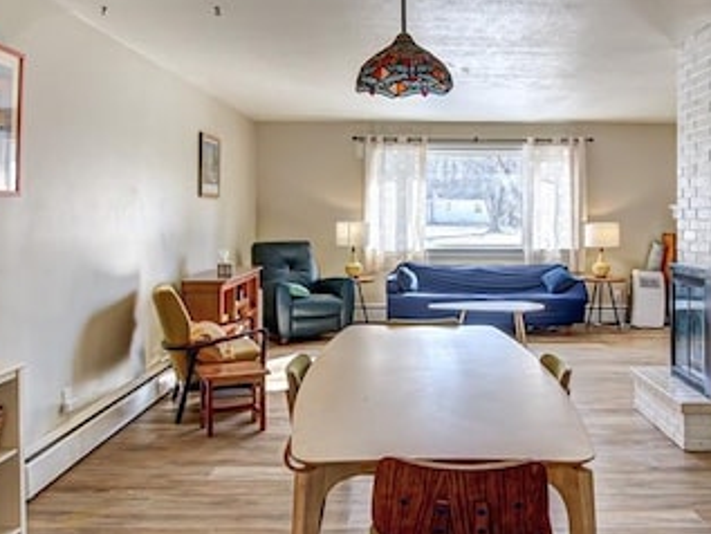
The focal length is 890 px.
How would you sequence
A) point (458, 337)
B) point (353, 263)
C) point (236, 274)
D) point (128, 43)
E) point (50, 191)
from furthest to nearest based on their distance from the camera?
1. point (353, 263)
2. point (236, 274)
3. point (128, 43)
4. point (50, 191)
5. point (458, 337)

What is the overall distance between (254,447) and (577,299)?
17.0ft

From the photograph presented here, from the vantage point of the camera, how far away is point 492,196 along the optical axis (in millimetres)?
10390

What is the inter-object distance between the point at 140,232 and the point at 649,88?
13.8 feet

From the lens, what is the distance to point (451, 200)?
1043cm

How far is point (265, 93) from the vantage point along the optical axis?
25.4ft

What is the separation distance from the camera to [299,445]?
2.02m

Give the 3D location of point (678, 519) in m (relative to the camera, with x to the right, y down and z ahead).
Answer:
(1.36, 1.06, 3.57)

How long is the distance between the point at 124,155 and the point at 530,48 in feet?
8.50

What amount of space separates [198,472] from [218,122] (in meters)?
4.55

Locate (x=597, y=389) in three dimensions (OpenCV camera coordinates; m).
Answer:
(1.78, 0.90, 6.35)

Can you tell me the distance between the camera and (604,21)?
4.74 meters

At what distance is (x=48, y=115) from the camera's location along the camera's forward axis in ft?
14.8

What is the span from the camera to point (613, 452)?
15.3 feet

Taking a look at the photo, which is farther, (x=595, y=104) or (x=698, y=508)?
(x=595, y=104)

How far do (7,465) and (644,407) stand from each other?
382 centimetres

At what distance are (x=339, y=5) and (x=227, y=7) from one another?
22.9 inches

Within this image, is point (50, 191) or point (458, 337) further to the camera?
point (50, 191)

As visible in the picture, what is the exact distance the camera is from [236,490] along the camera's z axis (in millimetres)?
4153

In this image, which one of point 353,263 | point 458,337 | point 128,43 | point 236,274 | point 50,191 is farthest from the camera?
point 353,263

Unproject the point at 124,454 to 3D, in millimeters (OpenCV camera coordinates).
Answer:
(-1234, 1012, 4841)

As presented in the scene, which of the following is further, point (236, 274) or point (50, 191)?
point (236, 274)

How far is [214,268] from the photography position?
813 cm
